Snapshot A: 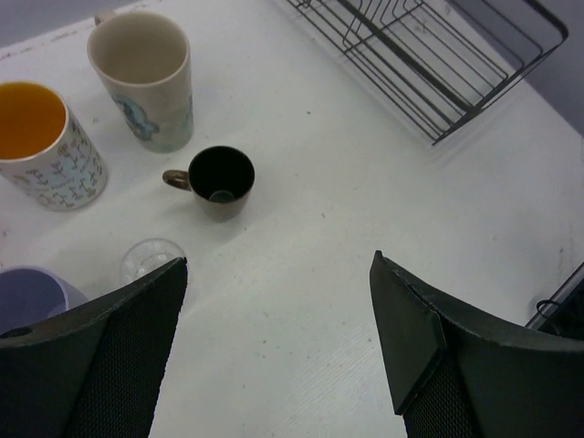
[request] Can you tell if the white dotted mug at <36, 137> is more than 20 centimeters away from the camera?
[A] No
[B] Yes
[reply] B
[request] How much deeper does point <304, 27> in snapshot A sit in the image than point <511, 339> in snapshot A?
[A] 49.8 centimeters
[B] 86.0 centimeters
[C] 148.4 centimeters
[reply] A
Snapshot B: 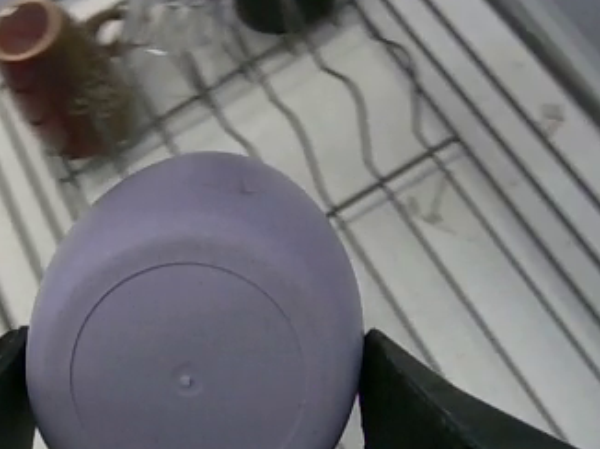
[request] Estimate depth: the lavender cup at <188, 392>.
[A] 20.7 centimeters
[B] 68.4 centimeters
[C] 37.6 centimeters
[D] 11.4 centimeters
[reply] D
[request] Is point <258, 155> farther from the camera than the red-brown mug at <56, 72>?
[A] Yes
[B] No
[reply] A
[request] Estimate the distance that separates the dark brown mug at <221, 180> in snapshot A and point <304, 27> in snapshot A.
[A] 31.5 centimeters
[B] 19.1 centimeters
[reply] A
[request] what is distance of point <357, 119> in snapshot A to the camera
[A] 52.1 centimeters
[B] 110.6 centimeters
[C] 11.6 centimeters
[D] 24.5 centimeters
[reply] A
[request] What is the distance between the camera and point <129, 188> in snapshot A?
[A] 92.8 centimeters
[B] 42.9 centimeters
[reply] B
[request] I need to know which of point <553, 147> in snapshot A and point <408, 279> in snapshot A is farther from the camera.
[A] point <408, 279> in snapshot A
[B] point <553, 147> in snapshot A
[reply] B
